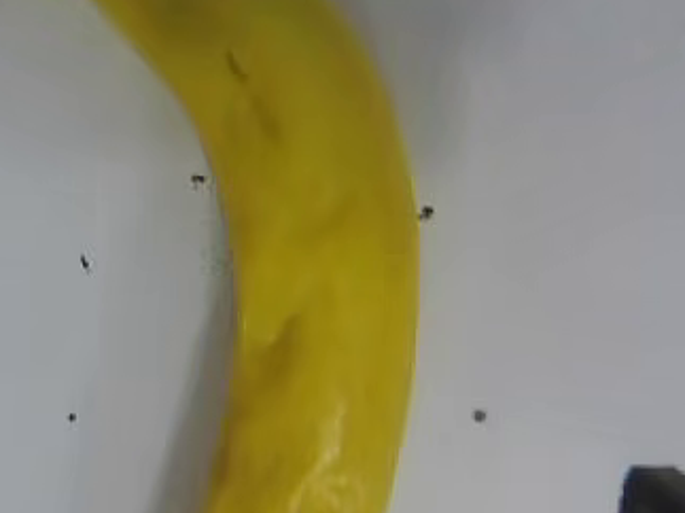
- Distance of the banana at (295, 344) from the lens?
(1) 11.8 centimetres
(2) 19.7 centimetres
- 2
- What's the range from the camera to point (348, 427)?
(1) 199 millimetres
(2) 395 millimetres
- 1
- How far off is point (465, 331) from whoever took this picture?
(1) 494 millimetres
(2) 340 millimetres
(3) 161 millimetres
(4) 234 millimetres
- 4
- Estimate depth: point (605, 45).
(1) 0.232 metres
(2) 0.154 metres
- 1
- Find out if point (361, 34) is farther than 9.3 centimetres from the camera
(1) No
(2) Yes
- 2
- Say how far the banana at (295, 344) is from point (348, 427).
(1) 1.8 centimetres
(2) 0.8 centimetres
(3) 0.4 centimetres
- 1
